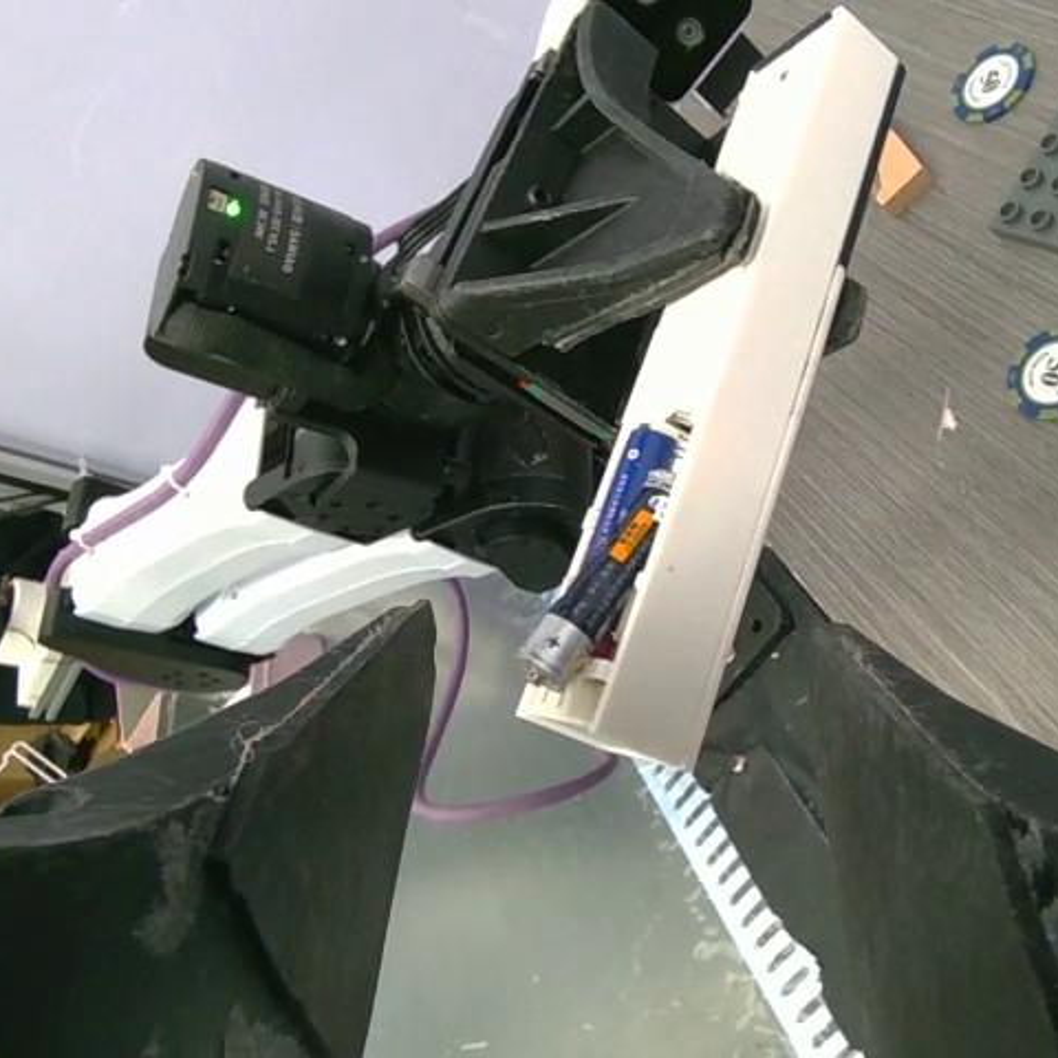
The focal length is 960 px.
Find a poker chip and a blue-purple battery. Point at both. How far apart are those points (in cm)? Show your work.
Poker chip: pixel (1054, 380), depth ~ 38.2 cm
Blue-purple battery: pixel (646, 457), depth ~ 17.6 cm
Offset across the image ~ 17.3 cm
Depth offset = 38.2 - 17.6 = 20.6 cm
Straight-line distance = sqrt(offset across the image**2 + depth offset**2) = sqrt(17.3**2 + 20.6**2) = 26.9 cm
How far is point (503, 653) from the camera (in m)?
0.60
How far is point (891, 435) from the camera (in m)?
0.43
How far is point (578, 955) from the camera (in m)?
0.48
